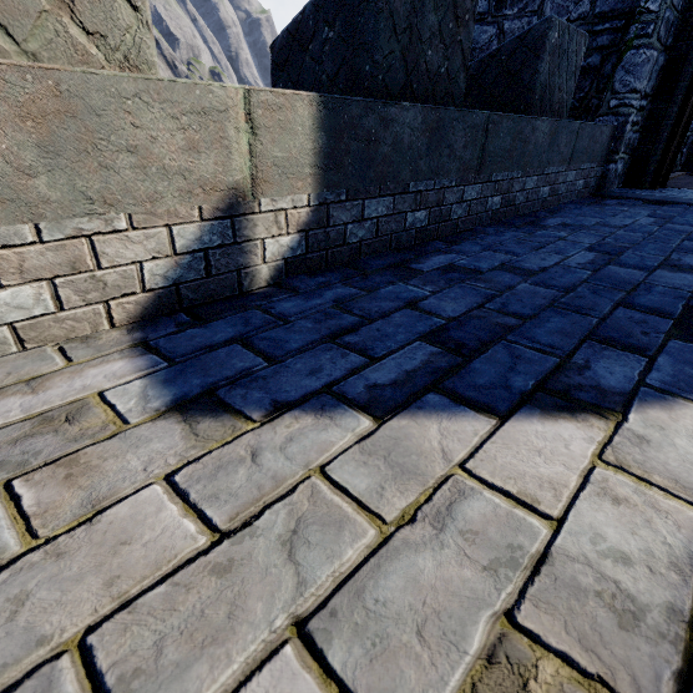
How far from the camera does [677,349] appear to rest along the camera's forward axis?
6.51 ft

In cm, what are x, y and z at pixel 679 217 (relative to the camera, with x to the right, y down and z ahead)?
(422, -163, 538)

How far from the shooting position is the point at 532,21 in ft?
24.6

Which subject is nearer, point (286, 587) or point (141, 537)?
point (286, 587)

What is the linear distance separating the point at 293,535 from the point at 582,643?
628 millimetres

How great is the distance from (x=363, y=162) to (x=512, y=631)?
2758 mm

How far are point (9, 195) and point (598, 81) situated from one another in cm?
876

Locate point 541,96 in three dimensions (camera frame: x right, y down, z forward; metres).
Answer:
(2.36, -3.04, 5.15)

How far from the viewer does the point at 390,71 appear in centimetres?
313

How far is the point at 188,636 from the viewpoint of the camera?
727 mm

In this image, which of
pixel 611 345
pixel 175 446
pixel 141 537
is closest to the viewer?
pixel 141 537

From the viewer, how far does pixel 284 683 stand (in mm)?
686

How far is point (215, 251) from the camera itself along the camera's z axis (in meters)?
2.21

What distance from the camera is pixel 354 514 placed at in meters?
1.02

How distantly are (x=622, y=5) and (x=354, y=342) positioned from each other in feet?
27.1

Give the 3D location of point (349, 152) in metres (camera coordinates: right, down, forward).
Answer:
(0.01, -1.28, 2.71)

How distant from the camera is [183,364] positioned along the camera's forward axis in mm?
1639

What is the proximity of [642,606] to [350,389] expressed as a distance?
1006 mm

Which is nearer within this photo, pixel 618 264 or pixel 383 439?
pixel 383 439

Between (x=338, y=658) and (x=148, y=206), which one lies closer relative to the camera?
(x=338, y=658)

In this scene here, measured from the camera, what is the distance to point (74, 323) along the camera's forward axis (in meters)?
1.79

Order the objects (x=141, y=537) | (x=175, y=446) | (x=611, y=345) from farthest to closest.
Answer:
(x=611, y=345) → (x=175, y=446) → (x=141, y=537)

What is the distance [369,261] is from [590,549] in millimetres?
2485
